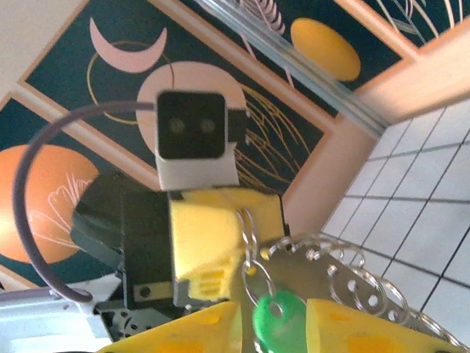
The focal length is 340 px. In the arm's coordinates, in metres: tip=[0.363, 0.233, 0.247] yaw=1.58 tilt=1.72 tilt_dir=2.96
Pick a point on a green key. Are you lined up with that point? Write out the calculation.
Green key: pixel (280, 325)
Going straight down, the gripper lands: below the picture
Error right in the picture ≈ -0.012 m
Error up in the picture ≈ 0.019 m
Picture right, in the arm's axes = (cos(yaw), sin(yaw)) = (cos(1.58), sin(1.58)) = (-0.009, 1.000)
Picture up, in the arm's axes = (-sin(yaw), cos(yaw)) = (-1.000, -0.009)
Move = error right × picture right + error up × picture up = -0.012 × (-0.009, 1.000) + 0.019 × (-1.000, -0.009) = (-0.019, -0.012) m
Target = tip + move = (0.363, 0.233) + (-0.019, -0.012) = (0.344, 0.221) m
Length of the move = √((-0.019)² + (-0.012)²) = 0.022 m
Lined up (within 0.02 m)? 0.022 ≥ 0.02, so no
